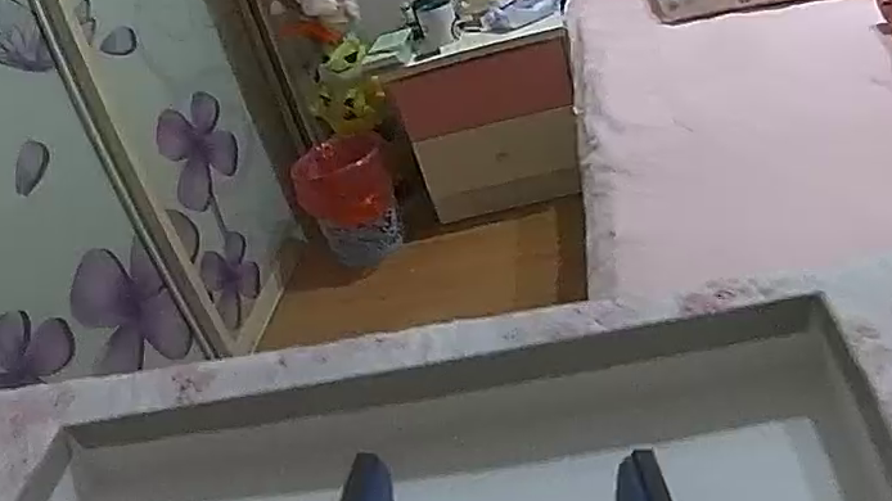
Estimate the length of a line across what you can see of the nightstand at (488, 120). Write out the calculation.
Physical size ≈ 46.4 cm
Edge pixels: (468, 33), (509, 207)
Apparent size = √((509 − 468)² + (207 − 33)²) = 179 px
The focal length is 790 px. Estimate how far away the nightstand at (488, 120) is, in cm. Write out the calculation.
Depth = focal length × physical size ÷ apparent size = 790 × 46.4 ÷ 179 = 204.8 cm
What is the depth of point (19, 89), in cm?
122.9
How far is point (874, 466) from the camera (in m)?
0.212
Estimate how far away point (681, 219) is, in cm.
99.1
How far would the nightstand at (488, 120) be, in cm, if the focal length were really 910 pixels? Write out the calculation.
Depth = focal length × physical size ÷ apparent size = 910 × 46.4 ÷ 179 = 235.9 cm
